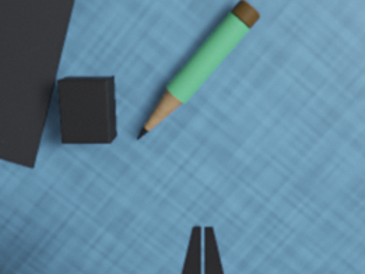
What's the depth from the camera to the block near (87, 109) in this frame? 8.9 inches
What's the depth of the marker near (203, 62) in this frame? 8.7 inches
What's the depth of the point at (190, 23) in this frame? 9.1 inches
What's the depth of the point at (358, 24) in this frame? 8.9 inches
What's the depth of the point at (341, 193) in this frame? 9.8 inches
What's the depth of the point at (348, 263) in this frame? 10.2 inches
